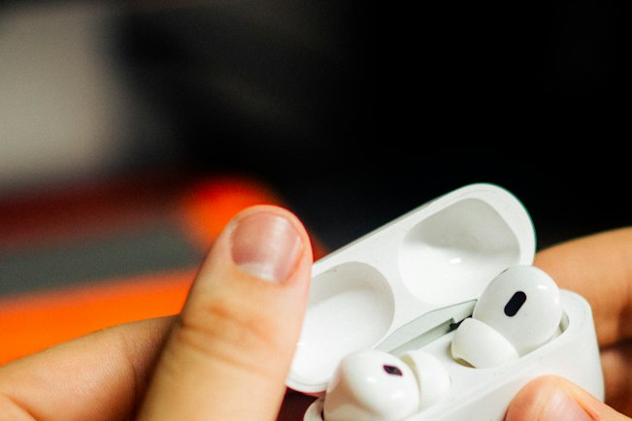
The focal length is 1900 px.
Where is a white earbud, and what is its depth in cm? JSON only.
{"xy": [382, 389], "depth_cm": 33.0}
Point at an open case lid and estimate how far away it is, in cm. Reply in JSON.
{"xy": [410, 278], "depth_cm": 37.0}
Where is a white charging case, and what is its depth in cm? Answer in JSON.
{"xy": [415, 318], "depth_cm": 36.2}
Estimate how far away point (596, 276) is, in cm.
41.5
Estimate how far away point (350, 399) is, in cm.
33.1
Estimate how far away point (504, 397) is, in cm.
34.6
